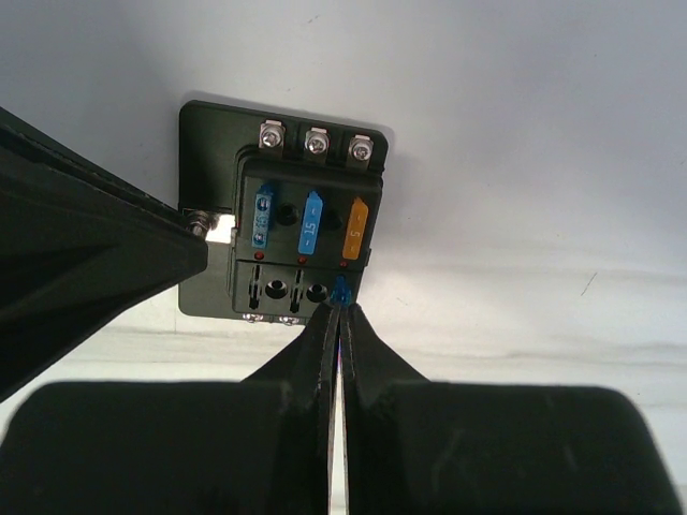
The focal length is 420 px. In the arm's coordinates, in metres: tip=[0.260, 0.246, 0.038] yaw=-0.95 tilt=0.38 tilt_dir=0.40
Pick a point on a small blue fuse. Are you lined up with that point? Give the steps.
Small blue fuse: pixel (263, 197)
Going straight down, the gripper lands at: (329, 294)
Error right in the image ~ -0.020 m
Error up in the image ~ 0.041 m
Image right, in the arm's axes = (cos(yaw), sin(yaw)) = (cos(-0.95), sin(-0.95)) = (0.582, -0.813)
Image up, in the arm's axes = (-sin(yaw), cos(yaw)) = (0.813, 0.582)
Move = error right * image right + error up * image up = -0.020 * (0.582, -0.813) + 0.041 * (0.813, 0.582) = (0.022, 0.040) m
Target = tip + move = (0.260, 0.246) + (0.022, 0.040) = (0.282, 0.286) m
Length of the move = sqrt(0.022**2 + 0.040**2) = 0.046 m
Lined up (within 0.02 m)? 0.046 >= 0.02, so no
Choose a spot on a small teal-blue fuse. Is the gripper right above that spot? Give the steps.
Small teal-blue fuse: pixel (313, 204)
Going straight down, the gripper lands at: (329, 294)
Error right in the image ~ -0.004 m
Error up in the image ~ 0.039 m
Image right, in the arm's axes = (cos(yaw), sin(yaw)) = (cos(-0.95), sin(-0.95)) = (0.582, -0.813)
Image up, in the arm's axes = (-sin(yaw), cos(yaw)) = (0.813, 0.582)
Move = error right * image right + error up * image up = -0.004 * (0.582, -0.813) + 0.039 * (0.813, 0.582) = (0.029, 0.026) m
Target = tip + move = (0.260, 0.246) + (0.029, 0.026) = (0.289, 0.272) m
Length of the move = sqrt(0.029**2 + 0.026**2) = 0.039 m
Lined up (within 0.02 m)? 0.039 >= 0.02, so no
